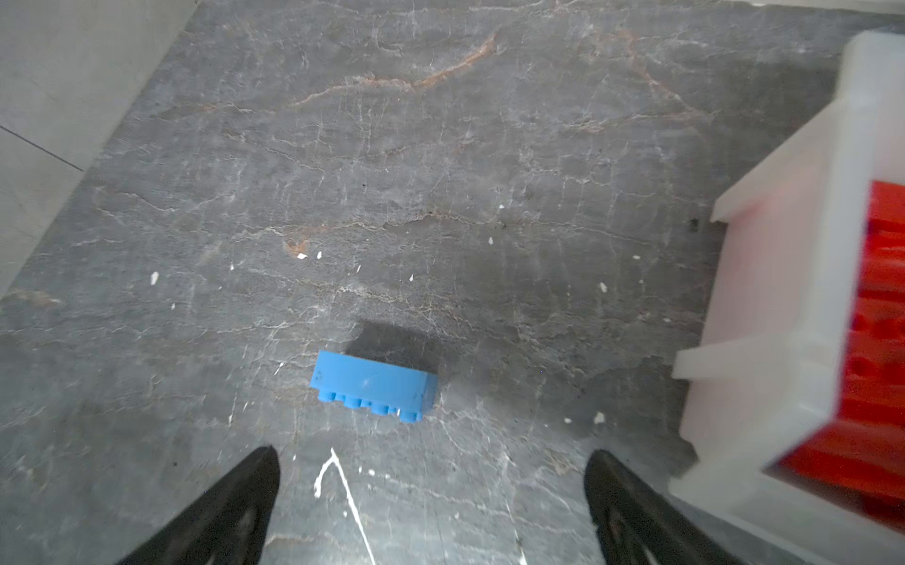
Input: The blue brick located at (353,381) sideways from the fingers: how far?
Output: left 1.6 inches
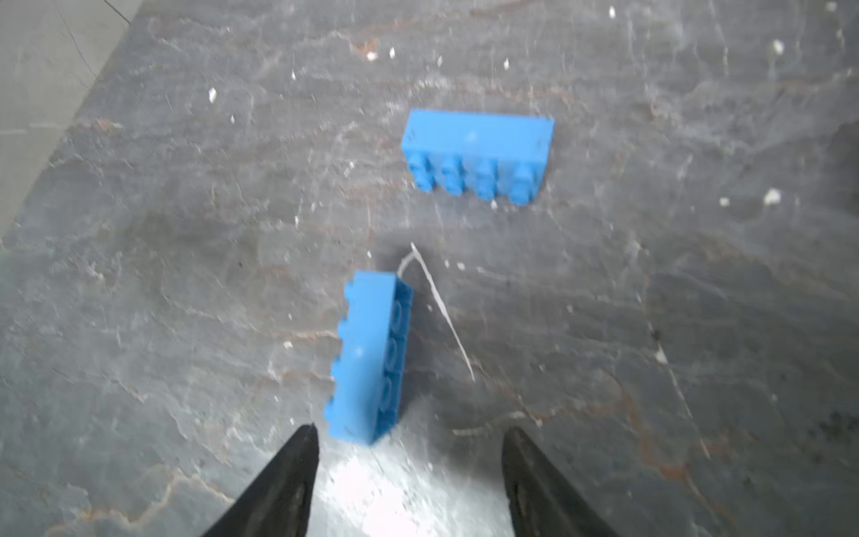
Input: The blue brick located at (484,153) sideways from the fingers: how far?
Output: right 1.3 inches
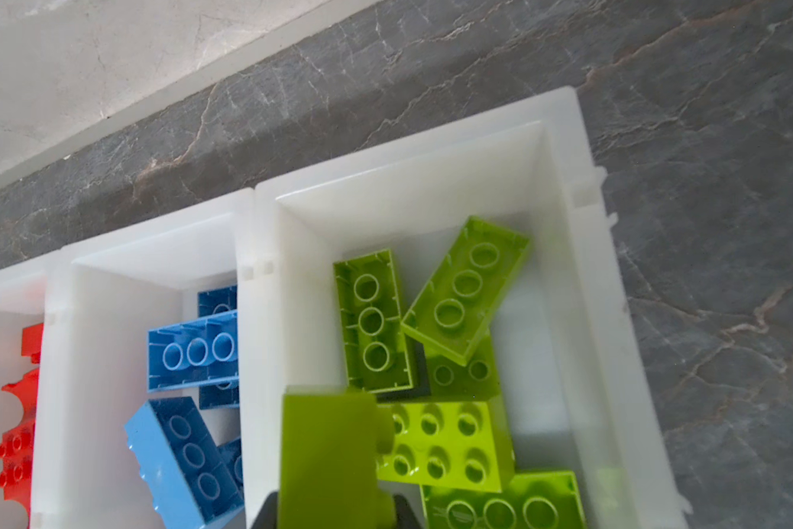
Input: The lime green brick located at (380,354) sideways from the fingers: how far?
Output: right 0.9 inches
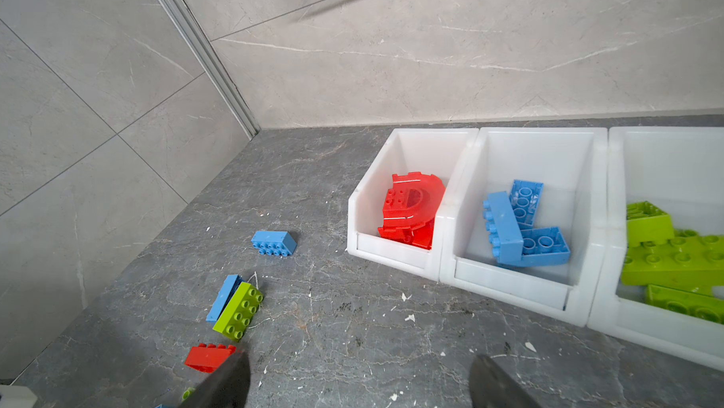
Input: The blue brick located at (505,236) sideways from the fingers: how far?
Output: right 5.4 inches
